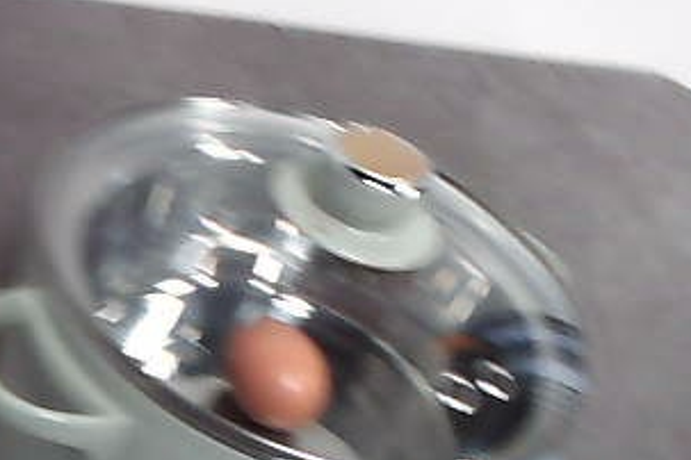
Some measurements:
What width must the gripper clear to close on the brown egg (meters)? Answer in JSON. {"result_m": 0.044}
